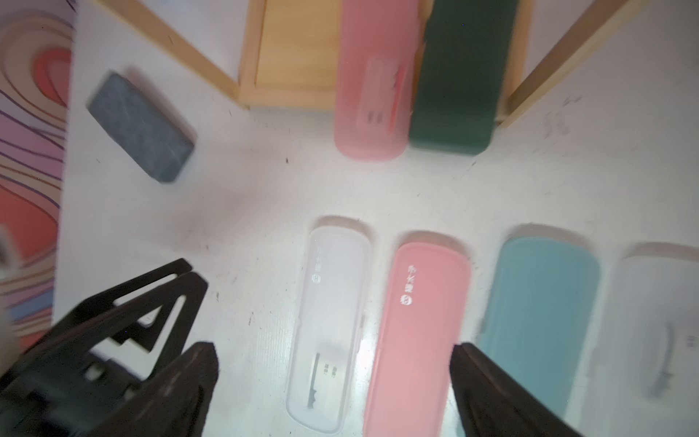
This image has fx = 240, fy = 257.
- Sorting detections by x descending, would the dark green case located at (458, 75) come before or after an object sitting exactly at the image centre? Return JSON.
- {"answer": "before"}
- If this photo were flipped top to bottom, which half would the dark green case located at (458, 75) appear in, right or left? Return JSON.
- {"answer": "right"}
